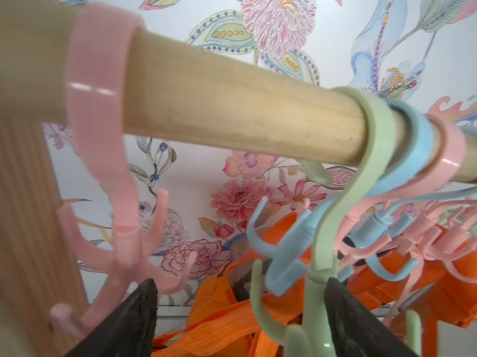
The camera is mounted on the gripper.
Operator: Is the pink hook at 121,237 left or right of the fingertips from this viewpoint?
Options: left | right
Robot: left
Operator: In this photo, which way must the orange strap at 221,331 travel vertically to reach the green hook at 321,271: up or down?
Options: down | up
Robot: up
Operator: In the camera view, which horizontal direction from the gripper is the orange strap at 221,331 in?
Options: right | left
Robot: left
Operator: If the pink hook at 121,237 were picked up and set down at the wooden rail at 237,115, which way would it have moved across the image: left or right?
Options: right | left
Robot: right
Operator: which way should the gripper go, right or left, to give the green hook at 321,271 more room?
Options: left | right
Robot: left
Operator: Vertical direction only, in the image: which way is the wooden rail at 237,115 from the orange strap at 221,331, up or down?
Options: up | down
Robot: up
